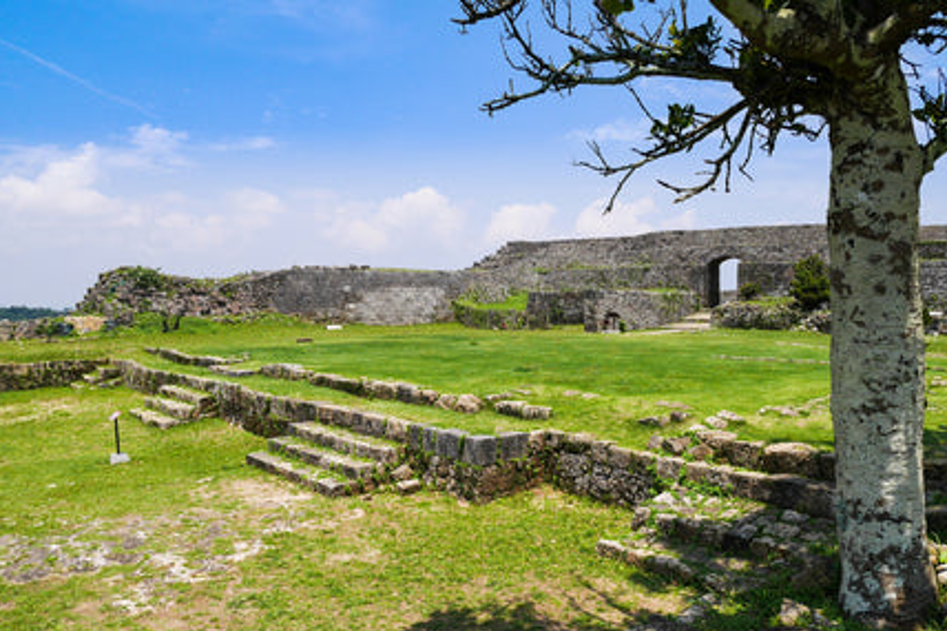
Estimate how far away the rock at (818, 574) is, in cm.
523.0
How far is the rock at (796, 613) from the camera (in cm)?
465.6
